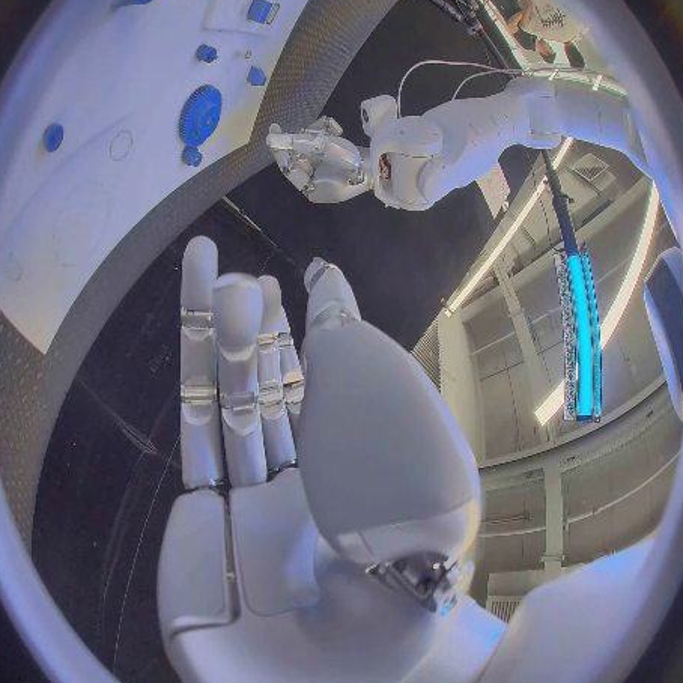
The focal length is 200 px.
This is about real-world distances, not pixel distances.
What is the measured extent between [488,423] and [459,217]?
2319 mm

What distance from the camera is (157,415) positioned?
510 mm

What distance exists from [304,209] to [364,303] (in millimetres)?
526

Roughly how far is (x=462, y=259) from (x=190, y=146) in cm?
130.3

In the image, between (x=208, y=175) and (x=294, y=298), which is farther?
(x=294, y=298)

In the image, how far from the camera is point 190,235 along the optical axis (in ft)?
2.253

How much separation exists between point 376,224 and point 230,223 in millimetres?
734

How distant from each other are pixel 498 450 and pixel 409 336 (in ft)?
6.673

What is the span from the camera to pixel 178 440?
54.2cm

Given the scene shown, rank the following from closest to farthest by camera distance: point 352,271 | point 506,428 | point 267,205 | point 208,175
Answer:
point 208,175 < point 267,205 < point 352,271 < point 506,428

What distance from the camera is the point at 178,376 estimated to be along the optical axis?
59.4 centimetres

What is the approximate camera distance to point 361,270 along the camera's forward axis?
3.527ft

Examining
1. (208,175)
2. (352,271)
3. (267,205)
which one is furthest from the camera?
(352,271)

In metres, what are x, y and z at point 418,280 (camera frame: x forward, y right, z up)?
(1.115, 0.452, 0.284)

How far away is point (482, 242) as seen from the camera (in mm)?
1016

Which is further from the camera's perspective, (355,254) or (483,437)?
(483,437)

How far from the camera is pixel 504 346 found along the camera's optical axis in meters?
2.385

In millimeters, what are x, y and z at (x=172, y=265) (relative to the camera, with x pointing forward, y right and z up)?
(639, -698, 254)

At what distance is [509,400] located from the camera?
2.105 m

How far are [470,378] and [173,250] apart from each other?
3.052m

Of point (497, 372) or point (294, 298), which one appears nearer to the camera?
point (294, 298)

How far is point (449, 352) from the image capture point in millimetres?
2130

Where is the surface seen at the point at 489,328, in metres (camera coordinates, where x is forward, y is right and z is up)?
(2.539, 2.187, 0.151)
